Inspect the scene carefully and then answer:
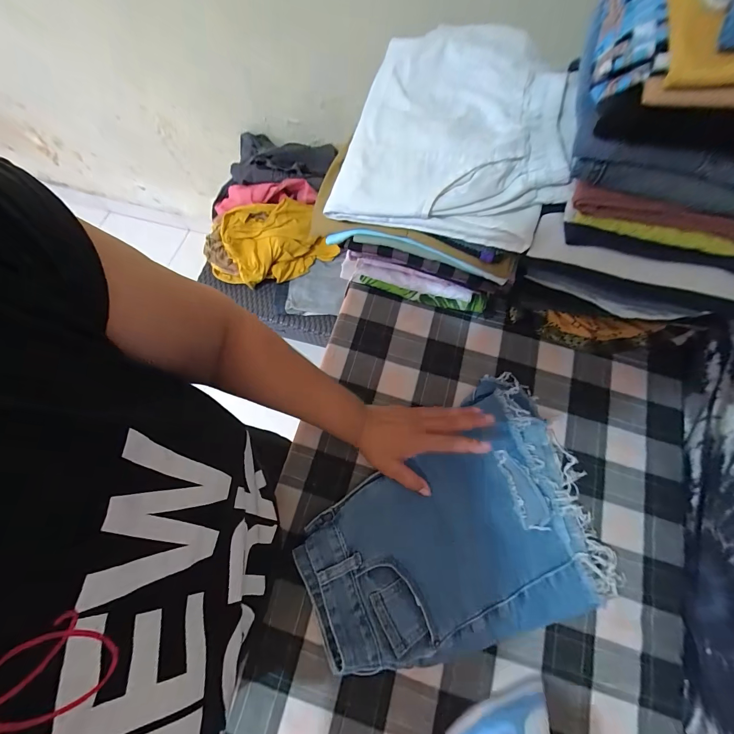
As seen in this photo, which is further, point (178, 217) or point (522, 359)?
point (178, 217)

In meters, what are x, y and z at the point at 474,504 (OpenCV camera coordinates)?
(0.136, 0.175, 0.426)

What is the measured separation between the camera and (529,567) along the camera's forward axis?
1.317 feet

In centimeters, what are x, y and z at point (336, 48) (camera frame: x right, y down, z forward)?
(-5.4, -55.7, 59.0)

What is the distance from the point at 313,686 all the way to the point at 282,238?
0.931m

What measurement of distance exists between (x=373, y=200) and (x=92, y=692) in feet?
1.406

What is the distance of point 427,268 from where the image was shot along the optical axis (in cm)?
43.4

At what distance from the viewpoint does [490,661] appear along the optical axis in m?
0.376

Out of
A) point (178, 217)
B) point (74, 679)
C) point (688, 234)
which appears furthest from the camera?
point (178, 217)

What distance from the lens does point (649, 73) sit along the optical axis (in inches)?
9.93

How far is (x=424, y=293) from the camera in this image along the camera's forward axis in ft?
1.634

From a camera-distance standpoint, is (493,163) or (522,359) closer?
(493,163)

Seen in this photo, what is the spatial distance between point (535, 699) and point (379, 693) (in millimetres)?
165

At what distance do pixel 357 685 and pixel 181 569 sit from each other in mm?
293

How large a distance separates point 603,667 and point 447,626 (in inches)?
7.31

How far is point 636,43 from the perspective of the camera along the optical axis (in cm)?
24.9

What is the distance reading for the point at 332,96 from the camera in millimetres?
792

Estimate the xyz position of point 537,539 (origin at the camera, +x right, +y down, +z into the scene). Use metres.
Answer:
(0.209, 0.211, 0.412)

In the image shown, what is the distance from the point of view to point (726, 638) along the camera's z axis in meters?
0.343

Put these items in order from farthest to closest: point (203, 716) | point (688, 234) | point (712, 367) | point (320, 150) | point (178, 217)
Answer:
point (178, 217), point (320, 150), point (712, 367), point (688, 234), point (203, 716)

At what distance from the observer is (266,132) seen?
107.6 centimetres

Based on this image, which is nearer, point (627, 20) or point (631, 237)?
point (627, 20)

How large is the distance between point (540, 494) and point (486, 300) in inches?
10.80
